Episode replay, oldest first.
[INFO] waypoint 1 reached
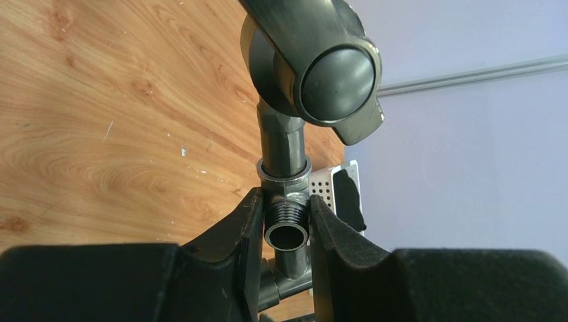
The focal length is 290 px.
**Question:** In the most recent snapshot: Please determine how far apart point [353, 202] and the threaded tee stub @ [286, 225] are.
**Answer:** 0.608 m

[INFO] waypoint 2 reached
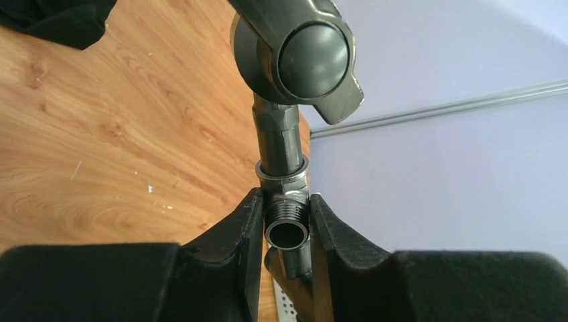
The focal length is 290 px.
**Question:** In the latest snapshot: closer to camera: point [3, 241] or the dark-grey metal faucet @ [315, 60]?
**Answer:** the dark-grey metal faucet @ [315, 60]

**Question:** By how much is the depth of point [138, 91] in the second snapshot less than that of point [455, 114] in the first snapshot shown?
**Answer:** 0.517 m

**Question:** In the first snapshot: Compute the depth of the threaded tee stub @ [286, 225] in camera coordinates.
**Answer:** 0.127 m

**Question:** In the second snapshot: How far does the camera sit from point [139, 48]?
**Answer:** 0.393 m

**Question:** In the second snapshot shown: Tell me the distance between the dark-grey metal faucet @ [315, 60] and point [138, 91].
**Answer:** 0.364 m

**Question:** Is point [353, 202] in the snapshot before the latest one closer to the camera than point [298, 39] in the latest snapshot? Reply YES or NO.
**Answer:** NO

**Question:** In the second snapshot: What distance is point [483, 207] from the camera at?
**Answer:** 0.822 m

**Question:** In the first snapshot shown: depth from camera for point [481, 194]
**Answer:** 0.796 m

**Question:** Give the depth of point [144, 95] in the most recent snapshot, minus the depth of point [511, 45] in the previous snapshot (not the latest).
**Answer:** -0.414 m

